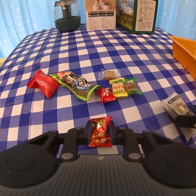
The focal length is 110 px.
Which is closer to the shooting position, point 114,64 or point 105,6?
point 114,64

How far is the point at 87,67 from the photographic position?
0.893 feet

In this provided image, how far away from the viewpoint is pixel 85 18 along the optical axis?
407mm

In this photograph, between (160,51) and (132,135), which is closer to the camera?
(132,135)

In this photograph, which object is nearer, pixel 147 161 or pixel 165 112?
pixel 147 161

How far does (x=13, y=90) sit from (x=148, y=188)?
312 mm

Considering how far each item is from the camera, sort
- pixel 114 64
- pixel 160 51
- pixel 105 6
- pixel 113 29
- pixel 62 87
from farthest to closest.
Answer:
pixel 113 29
pixel 105 6
pixel 160 51
pixel 114 64
pixel 62 87

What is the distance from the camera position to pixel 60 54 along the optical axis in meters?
0.31

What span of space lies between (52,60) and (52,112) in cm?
17.4

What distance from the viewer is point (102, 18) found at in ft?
1.35

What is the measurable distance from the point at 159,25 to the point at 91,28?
600mm

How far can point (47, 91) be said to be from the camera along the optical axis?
0.683 ft

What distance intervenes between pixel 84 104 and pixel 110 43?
0.810 ft

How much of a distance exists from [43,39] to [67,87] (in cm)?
34.5

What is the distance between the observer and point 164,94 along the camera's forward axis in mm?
214

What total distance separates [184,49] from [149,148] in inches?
12.14

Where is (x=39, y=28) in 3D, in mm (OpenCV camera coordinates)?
(-464, -536, 692)

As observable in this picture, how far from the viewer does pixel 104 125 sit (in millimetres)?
145

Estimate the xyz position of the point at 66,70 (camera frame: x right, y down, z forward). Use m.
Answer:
(-0.076, -0.066, 0.269)

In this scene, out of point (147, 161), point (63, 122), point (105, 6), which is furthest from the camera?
point (105, 6)

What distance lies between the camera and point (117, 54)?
1.008ft

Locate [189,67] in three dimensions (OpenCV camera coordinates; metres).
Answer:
(0.269, -0.088, 0.250)

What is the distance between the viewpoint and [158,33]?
454 millimetres
